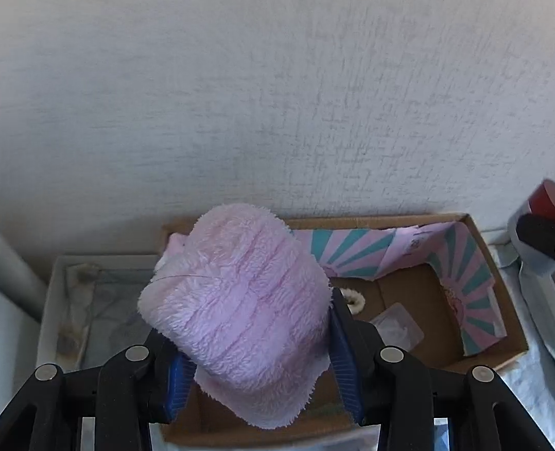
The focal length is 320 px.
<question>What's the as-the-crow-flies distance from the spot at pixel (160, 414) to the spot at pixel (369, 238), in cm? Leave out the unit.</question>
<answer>26.4</answer>
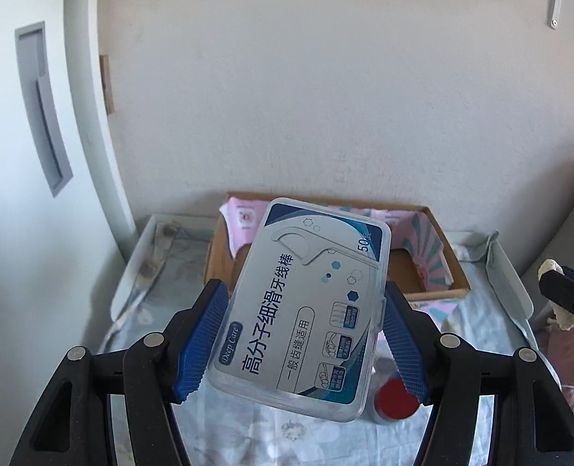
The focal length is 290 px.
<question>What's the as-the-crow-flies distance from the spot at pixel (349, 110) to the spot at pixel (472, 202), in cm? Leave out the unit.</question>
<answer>28.9</answer>
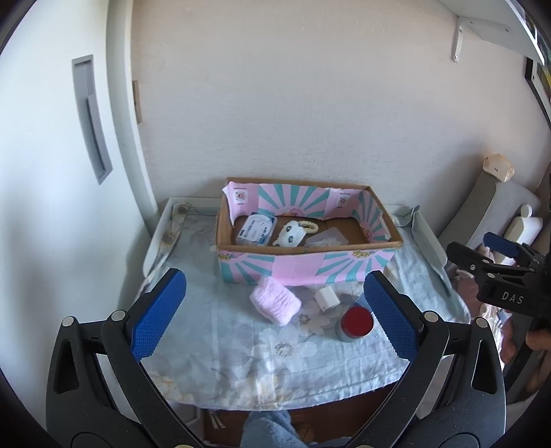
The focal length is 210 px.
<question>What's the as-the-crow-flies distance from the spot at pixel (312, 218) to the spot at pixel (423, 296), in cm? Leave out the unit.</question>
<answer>32.9</answer>
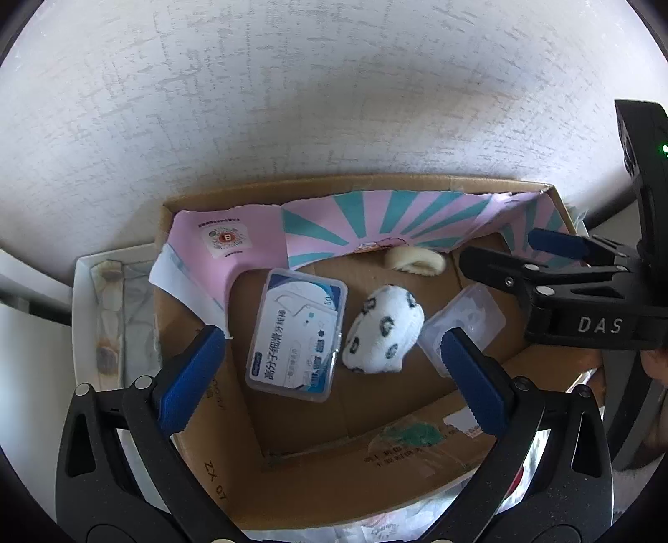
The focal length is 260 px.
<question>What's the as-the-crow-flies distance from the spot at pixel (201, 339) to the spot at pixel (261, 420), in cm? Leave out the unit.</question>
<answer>11.7</answer>
